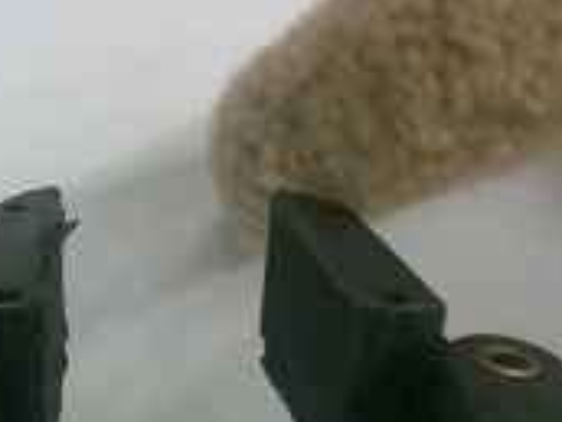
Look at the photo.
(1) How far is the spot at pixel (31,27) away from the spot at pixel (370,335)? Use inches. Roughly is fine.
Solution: 6in
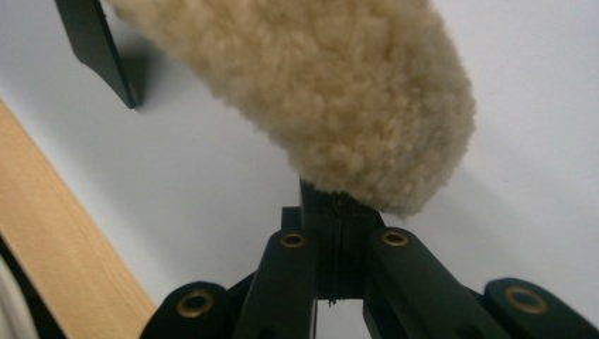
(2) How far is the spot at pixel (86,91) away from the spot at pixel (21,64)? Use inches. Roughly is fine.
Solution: 2in
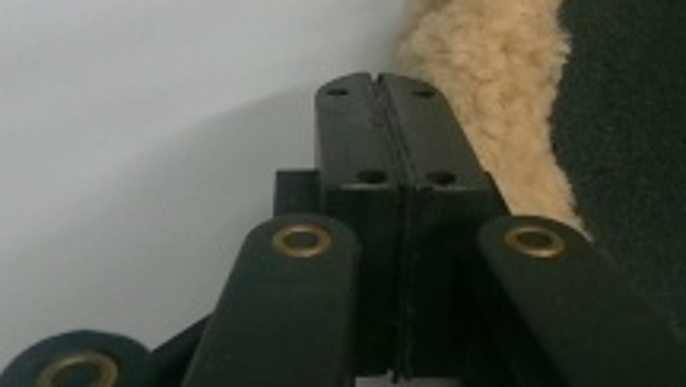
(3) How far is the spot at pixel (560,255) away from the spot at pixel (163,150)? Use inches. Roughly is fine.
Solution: 3in
